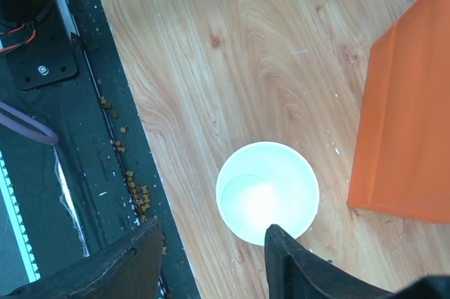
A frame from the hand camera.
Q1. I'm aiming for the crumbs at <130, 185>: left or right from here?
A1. left

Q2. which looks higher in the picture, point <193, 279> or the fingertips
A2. the fingertips

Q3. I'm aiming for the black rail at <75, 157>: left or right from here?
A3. left

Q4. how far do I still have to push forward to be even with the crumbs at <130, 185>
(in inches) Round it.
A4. about 7 inches

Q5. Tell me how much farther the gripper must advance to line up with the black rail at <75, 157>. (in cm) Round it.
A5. about 18 centimeters

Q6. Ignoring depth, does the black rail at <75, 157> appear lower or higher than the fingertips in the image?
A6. higher

